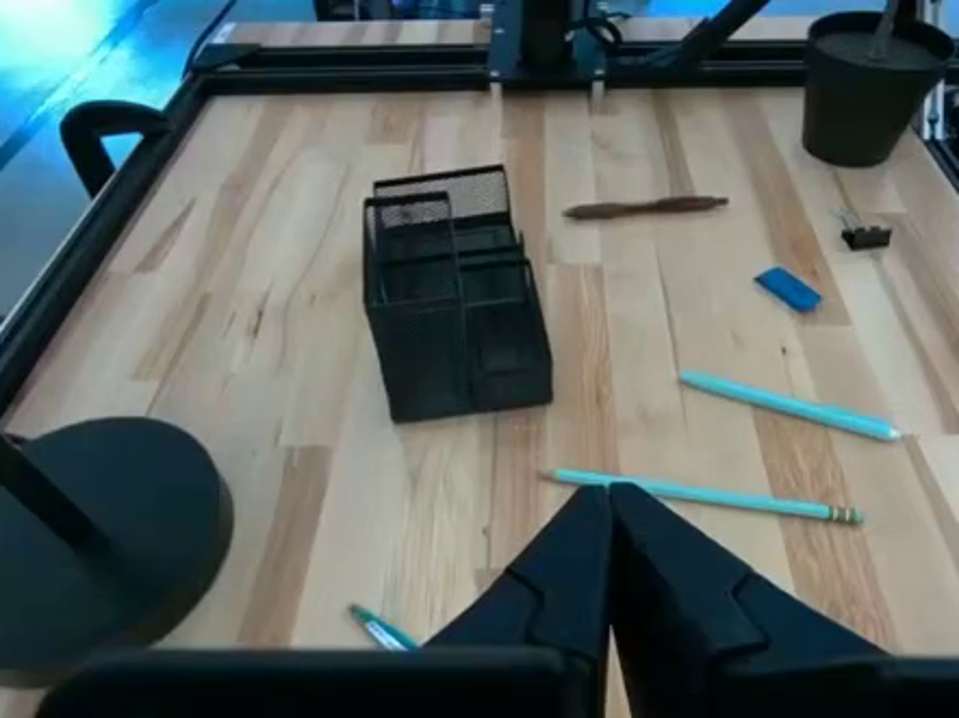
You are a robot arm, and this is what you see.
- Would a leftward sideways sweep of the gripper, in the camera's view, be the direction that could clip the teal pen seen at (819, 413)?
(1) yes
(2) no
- (2) no
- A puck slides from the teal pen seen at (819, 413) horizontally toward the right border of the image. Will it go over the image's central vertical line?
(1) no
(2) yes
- (1) no
